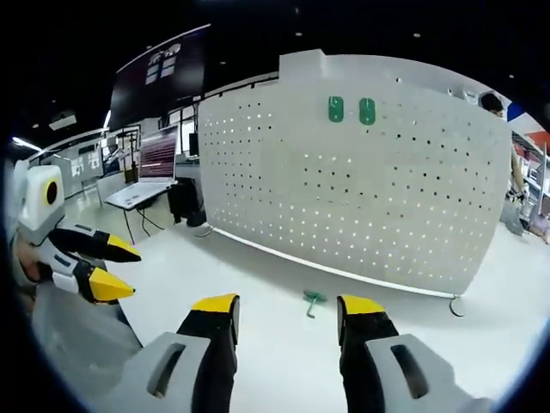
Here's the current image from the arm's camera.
Camera-to-spot at pixel x=295, y=155 range?

12.5 inches from the camera.

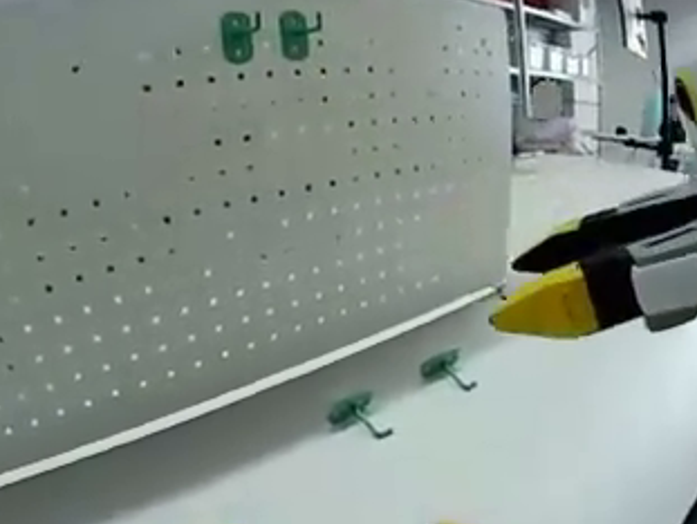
Camera-to-spot at pixel x=216, y=294 range?

15.2 inches from the camera.

